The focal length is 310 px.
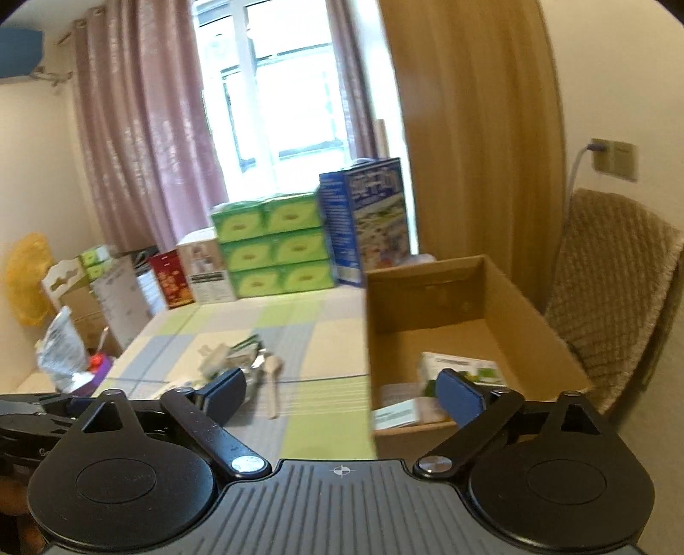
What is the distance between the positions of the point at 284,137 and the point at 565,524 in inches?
104.46

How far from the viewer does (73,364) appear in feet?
3.282

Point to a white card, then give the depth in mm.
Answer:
(396, 412), 260 mm

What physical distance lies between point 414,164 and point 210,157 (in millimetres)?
1219

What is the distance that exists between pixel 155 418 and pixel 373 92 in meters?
1.490

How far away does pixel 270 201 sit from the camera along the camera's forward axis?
69.1cm

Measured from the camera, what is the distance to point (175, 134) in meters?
1.449

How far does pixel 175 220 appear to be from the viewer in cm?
165.5

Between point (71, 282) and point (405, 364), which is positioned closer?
point (405, 364)

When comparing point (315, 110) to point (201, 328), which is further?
point (315, 110)

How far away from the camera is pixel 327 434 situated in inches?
16.12

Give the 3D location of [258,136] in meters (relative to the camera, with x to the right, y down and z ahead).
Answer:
(-0.469, -0.919, 1.653)

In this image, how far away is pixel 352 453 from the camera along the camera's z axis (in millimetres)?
373

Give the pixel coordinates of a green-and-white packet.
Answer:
[460, 367]

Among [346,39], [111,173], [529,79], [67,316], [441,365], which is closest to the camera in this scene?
[441,365]

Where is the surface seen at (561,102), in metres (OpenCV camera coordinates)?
(0.647, -0.566, 0.643)

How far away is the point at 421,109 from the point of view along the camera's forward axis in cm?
70.0

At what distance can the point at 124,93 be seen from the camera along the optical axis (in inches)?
51.30

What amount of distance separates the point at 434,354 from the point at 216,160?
5.147ft
